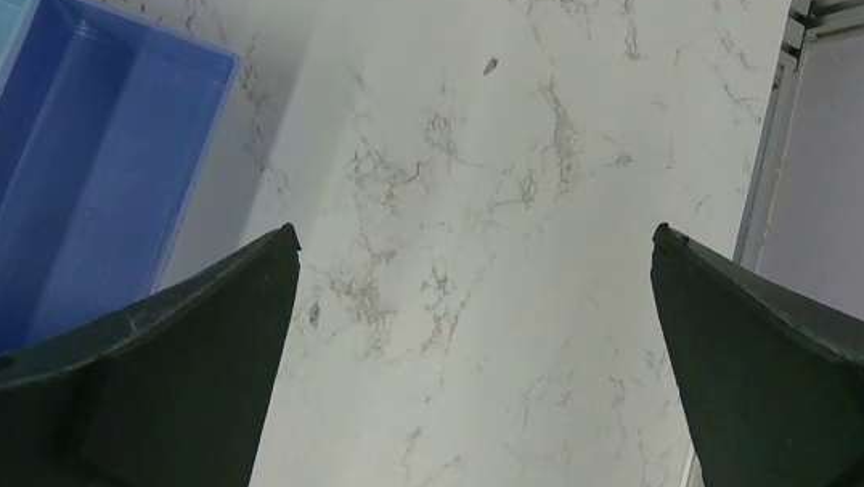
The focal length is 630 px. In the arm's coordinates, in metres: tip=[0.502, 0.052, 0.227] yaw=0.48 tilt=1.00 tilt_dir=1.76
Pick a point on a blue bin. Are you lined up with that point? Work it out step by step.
Blue bin: pixel (95, 139)
Spot straight below the gripper: (318, 224)
Gap right in the image ≈ -0.106 m
Gap up in the image ≈ 0.042 m
Image right, in the arm's axes = (cos(yaw), sin(yaw)) = (cos(0.48), sin(0.48)) = (0.887, 0.462)
Image up, in the arm's axes = (-sin(yaw), cos(yaw)) = (-0.462, 0.887)
Move = gap right * image right + gap up * image up = -0.106 * (0.887, 0.462) + 0.042 * (-0.462, 0.887) = (-0.113, -0.012) m
Goal = tip + move = (0.502, 0.052) + (-0.113, -0.012) = (0.389, 0.040) m
Distance to move = sqrt((-0.113)^2 + (-0.012)^2) = 0.114 m
Lined up (within 0.02 m)? 0.114 >= 0.02, so no
